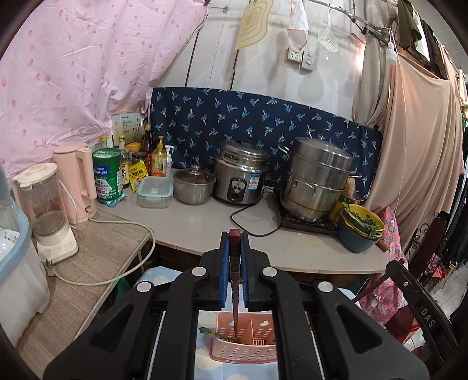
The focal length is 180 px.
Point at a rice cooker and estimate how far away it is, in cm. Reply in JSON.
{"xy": [241, 175], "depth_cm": 74.0}
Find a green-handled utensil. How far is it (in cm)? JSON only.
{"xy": [209, 332], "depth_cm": 16.4}
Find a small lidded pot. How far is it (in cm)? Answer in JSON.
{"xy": [194, 183], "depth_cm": 71.7}
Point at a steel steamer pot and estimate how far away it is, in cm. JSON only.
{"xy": [317, 178], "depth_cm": 62.4}
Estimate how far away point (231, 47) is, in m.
0.845
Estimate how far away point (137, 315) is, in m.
0.045
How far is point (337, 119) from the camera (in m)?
0.853
